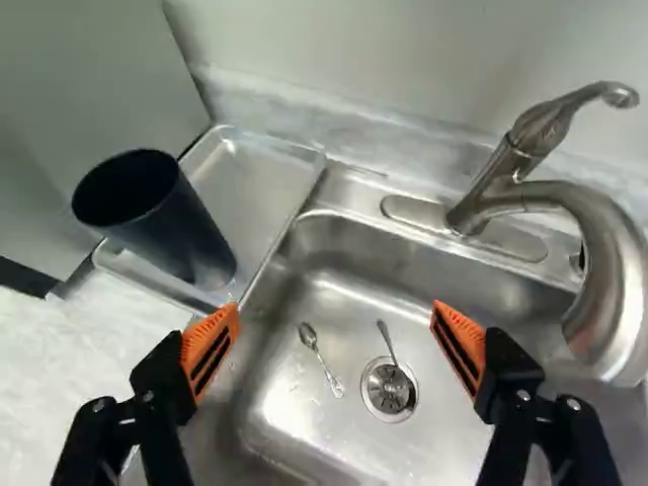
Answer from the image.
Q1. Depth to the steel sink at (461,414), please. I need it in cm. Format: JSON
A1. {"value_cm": 44.9}

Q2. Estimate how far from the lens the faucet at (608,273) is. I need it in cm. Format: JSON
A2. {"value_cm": 14.5}

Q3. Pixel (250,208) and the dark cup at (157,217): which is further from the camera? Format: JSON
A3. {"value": "pixel (250,208)"}

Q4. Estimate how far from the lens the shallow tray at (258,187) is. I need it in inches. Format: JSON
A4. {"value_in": 16.7}

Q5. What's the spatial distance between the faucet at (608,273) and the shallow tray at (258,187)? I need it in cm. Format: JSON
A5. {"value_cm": 42.9}

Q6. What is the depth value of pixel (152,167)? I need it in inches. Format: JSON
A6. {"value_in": 9.2}

